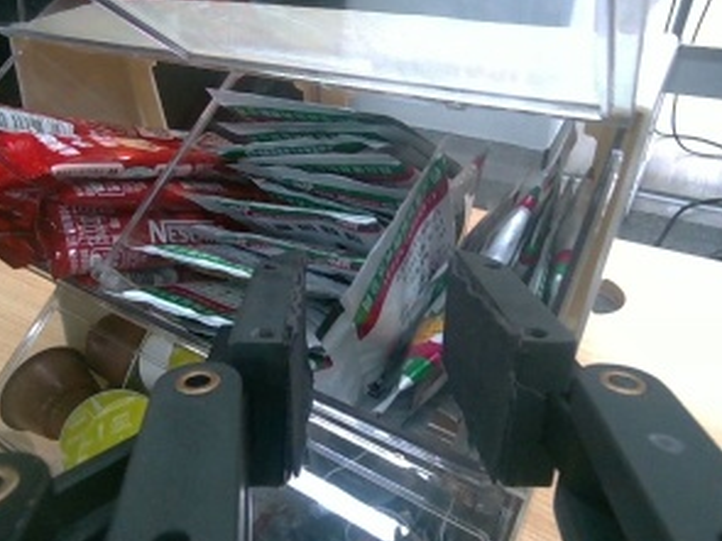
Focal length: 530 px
The point at <378, 182> — depth? Answer in metres.
Answer: 0.176 meters
the depth at the green-white sachets at <390, 265>? Answer in metres.
Answer: 0.144 meters
For this image, is the camera closer to the point at <708, 219> or not, when compared with the point at <57, 209>?
Answer: No
how far away is the point at <123, 211> from the camera in this shot
Answer in metres.
Answer: 0.172 meters
